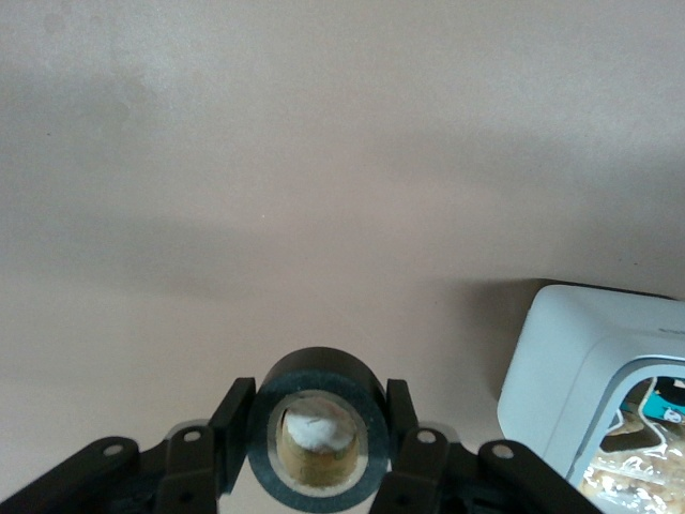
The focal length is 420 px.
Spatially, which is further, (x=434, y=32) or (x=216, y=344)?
(x=216, y=344)

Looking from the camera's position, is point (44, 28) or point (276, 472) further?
point (44, 28)

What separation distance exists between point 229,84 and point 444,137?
0.508 feet

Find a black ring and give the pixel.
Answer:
(318, 429)

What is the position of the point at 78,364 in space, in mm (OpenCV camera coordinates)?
(-237, 91, 364)

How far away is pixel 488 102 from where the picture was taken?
0.286 m

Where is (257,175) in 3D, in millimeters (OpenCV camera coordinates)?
(-65, -64, 306)

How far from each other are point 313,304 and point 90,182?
193mm

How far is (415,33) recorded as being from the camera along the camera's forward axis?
0.272m

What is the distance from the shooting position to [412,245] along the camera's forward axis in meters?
0.323

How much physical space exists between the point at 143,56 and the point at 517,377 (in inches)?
14.34

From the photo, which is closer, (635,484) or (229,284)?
(635,484)

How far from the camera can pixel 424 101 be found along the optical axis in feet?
0.941

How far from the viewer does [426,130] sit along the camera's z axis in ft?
0.963

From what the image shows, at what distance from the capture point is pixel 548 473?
99 mm

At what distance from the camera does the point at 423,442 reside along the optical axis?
4.43 inches

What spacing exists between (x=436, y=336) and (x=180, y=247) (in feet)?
0.725

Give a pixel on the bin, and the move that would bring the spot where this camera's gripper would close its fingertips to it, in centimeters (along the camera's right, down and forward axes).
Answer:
(567, 375), offset (15.3, 1.1, 10.0)

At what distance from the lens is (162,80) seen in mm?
284
